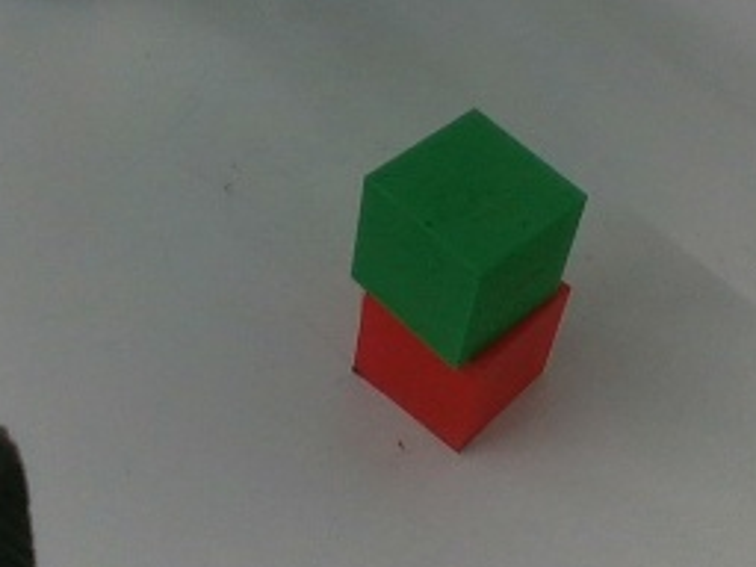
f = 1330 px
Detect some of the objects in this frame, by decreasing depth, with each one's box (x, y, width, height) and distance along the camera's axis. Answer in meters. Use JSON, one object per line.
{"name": "red cube", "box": [354, 284, 216, 168], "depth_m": 0.439}
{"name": "green cube", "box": [351, 109, 234, 257], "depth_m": 0.390}

